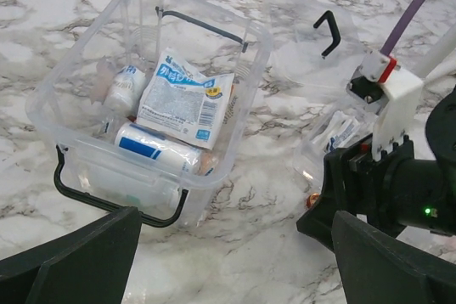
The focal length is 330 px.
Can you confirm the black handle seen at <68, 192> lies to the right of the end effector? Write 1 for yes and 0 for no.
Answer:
0
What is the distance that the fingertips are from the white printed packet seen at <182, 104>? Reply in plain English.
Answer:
Around 0.253 m, I'd say.
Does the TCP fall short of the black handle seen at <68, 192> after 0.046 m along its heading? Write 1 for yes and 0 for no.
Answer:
1
